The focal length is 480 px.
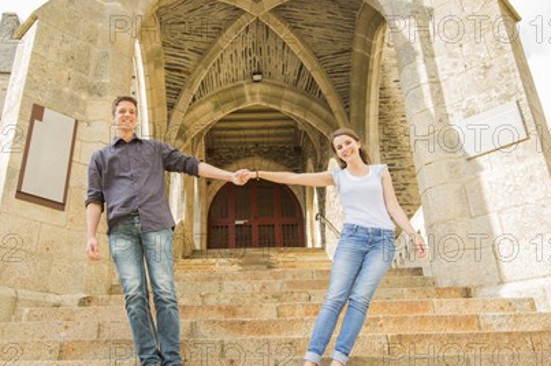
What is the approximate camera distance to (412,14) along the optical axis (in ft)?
20.6

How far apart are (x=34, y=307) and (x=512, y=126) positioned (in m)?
4.97

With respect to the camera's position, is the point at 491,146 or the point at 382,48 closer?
the point at 491,146

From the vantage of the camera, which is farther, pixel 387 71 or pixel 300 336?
pixel 387 71

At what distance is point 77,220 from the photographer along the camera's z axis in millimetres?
4983

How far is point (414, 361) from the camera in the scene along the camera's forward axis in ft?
8.53

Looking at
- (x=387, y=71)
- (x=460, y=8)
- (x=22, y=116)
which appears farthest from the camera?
(x=387, y=71)

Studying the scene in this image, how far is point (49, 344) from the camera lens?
291cm

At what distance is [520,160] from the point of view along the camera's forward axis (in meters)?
5.02

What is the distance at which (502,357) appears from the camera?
103 inches

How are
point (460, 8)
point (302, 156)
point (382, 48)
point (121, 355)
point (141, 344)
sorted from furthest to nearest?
point (302, 156) > point (382, 48) > point (460, 8) > point (121, 355) > point (141, 344)

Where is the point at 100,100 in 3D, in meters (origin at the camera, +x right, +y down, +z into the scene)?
(-2.10, -0.99, 5.59)

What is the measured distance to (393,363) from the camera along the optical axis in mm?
2597

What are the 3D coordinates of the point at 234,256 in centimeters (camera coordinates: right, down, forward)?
(-87, 154, 1004)

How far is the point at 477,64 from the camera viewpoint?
5.66m

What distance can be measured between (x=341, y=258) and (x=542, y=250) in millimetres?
3084

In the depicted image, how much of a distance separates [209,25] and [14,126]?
246 inches

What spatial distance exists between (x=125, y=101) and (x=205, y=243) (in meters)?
13.2

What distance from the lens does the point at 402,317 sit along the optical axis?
11.4 ft

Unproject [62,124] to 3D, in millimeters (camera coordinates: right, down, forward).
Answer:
(-2378, -647, 5172)

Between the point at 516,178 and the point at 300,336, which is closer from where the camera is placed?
the point at 300,336

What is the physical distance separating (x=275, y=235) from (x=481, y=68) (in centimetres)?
1103

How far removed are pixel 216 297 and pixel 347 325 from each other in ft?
6.81
